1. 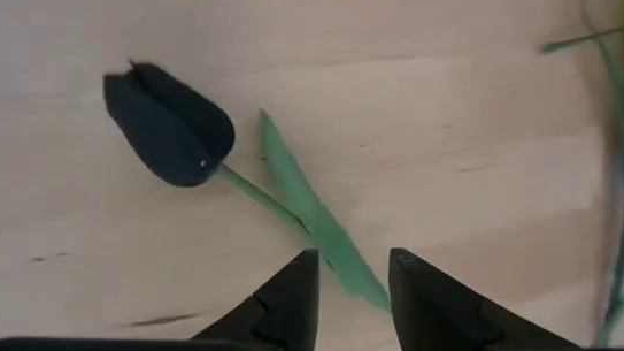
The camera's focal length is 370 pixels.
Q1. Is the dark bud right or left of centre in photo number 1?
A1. left

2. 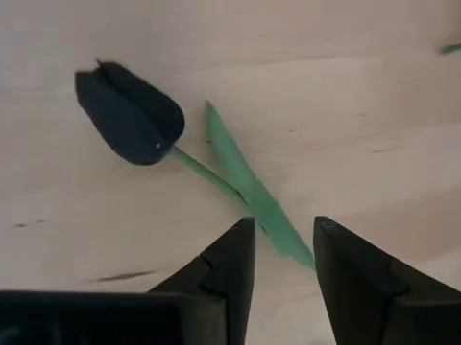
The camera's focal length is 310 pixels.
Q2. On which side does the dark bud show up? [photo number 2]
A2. left

